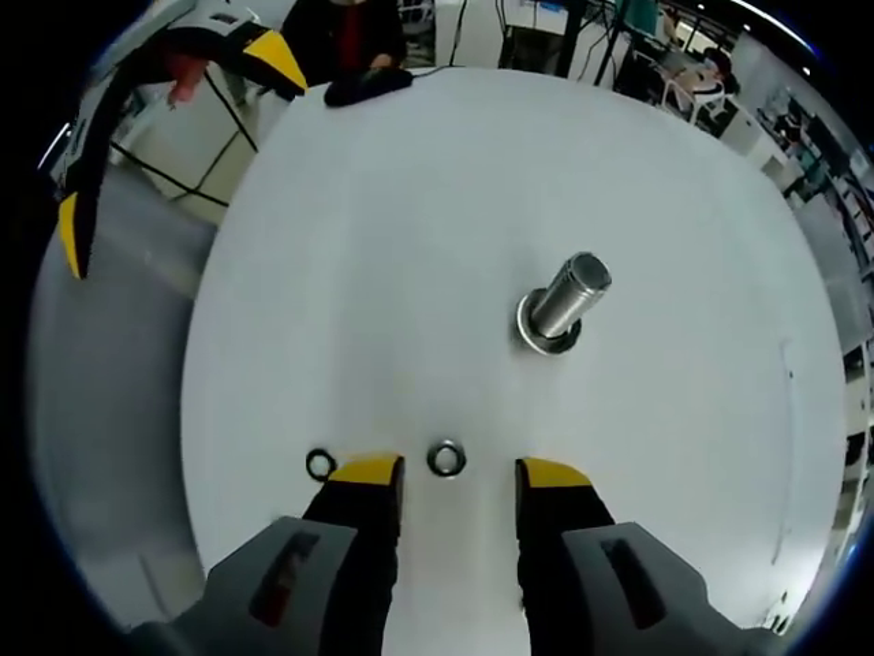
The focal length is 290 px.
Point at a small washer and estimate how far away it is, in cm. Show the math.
Location: (447, 458)
Edge pixels: (429, 466), (464, 452)
Span in pixels = √((464 − 429)² + (466 − 452)²) = 38 px
Real span ≈ 1.8 cm
Depth = focal length × real span ÷ span in pixels = 290 × 1.8 ÷ 38 = 13.7 cm
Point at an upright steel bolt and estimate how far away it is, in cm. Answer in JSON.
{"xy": [563, 305], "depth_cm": 10.7}
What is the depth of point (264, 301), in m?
0.159
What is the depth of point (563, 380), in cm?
14.5
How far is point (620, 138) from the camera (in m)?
0.230
